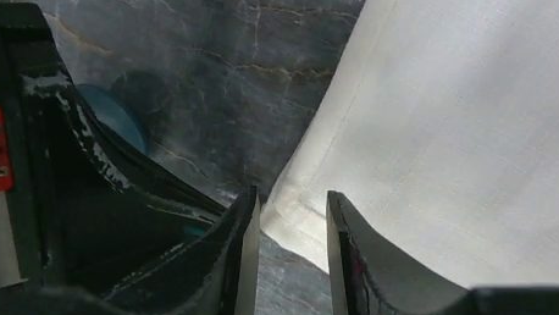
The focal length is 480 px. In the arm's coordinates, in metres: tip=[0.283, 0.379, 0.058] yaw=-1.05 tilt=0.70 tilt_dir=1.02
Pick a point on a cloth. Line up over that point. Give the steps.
Cloth: pixel (503, 122)
Going straight down, the gripper lands at: (333, 164)
Gap right in the image ≈ 0.059 m
Gap up in the image ≈ 0.022 m
Image right, in the arm's axes = (cos(yaw), sin(yaw)) = (cos(-1.05), sin(-1.05)) = (0.498, -0.867)
Image up, in the arm's axes = (-sin(yaw), cos(yaw)) = (0.867, 0.498)
Move = gap right × image right + gap up × image up = 0.059 × (0.498, -0.867) + 0.022 × (0.867, 0.498) = (0.048, -0.040) m
Target = tip + move = (0.283, 0.379) + (0.048, -0.040) = (0.331, 0.339) m
Distance to move = √(0.048² + (-0.040)²) = 0.062 m
Lined up before the move (within 0.02 m)? 0.062 ≥ 0.02, so no
